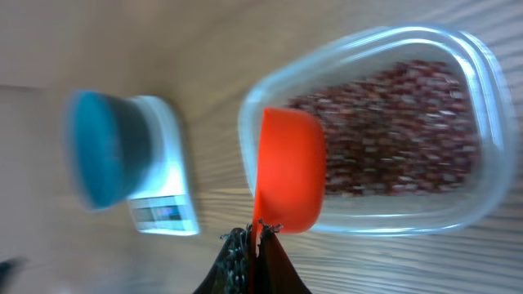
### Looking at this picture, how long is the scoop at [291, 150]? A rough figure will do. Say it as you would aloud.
Two inches.

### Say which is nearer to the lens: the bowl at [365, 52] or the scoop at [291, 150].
The scoop.

